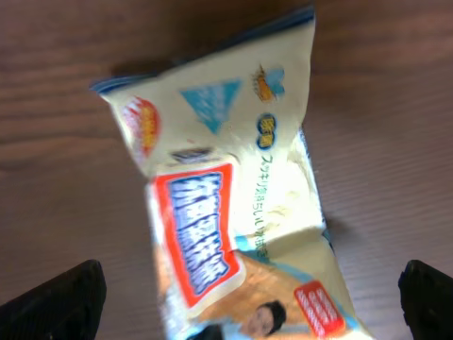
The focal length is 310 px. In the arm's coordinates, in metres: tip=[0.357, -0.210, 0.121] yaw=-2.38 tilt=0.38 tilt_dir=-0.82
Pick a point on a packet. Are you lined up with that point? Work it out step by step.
Packet: at (210, 116)
Going straight down, the gripper lands at: (246, 218)
Gap right in the picture ~ -0.020 m
Gap up in the picture ~ 0.058 m
Picture right, in the arm's axes = (cos(yaw), sin(yaw)) = (cos(-2.38), sin(-2.38)) = (-0.724, -0.690)
Picture up, in the arm's axes = (-sin(yaw), cos(yaw)) = (0.690, -0.724)
Move = gap right * picture right + gap up * picture up = -0.020 * (-0.724, -0.690) + 0.058 * (0.690, -0.724) = (0.054, -0.028) m
Target = tip + move = (0.357, -0.210) + (0.054, -0.028) = (0.411, -0.238) m
Distance to move = sqrt(0.054**2 + (-0.028)**2) = 0.061 m
Lined up (within 0.02 m)? 0.061 >= 0.02, so no
